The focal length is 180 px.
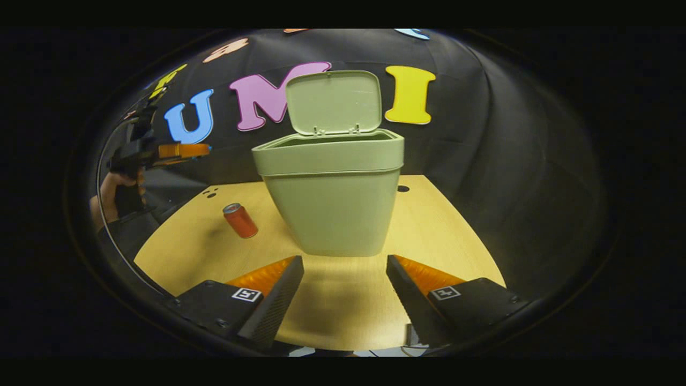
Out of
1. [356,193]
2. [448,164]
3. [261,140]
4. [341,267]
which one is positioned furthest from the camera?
[448,164]

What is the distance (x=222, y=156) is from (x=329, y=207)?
0.665 m

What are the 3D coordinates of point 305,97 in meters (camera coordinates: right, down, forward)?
(-0.084, -0.254, 0.309)

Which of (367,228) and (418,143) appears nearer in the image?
(367,228)

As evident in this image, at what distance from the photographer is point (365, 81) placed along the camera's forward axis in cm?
28.2

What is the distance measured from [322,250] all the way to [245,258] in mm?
209

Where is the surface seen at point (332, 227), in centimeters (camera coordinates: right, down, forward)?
(-1.8, 5.9, 29.0)

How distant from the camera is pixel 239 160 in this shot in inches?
24.77

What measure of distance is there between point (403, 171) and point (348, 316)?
670 mm

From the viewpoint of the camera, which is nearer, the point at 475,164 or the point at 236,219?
the point at 236,219

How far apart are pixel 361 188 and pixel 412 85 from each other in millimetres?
497

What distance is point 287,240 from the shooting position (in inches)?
16.29

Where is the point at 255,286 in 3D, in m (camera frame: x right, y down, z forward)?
(-0.058, 0.066, 0.086)

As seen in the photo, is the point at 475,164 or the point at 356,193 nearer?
the point at 356,193

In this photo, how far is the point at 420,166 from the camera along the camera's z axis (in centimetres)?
68.4

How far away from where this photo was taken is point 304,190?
0.236 meters

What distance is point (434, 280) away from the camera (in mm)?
90

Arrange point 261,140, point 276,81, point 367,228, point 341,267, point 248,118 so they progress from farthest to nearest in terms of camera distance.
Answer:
point 261,140 → point 248,118 → point 276,81 → point 341,267 → point 367,228

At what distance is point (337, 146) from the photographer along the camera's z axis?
187 mm

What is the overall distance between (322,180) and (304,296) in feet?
0.824

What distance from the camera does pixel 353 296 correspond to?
26.8 cm

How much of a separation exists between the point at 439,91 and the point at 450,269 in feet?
2.073

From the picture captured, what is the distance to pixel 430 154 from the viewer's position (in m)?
0.632
